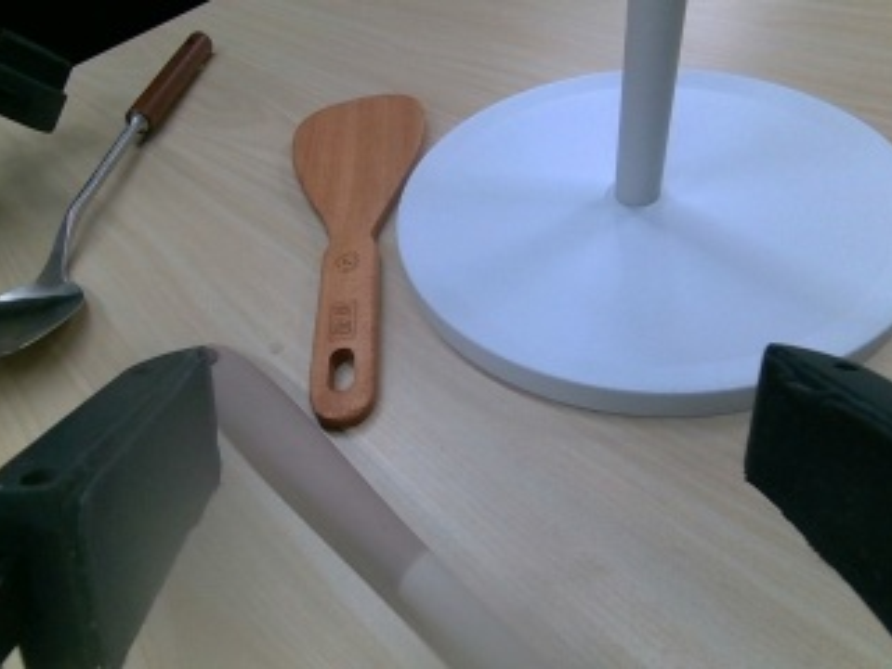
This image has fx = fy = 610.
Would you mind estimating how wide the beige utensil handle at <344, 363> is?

To grasp the beige utensil handle at <344, 363>, the gripper must open about 2.4 centimeters.

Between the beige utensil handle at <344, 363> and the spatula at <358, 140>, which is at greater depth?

Looking at the beige utensil handle at <344, 363> and the spatula at <358, 140>, the one further back is the spatula.

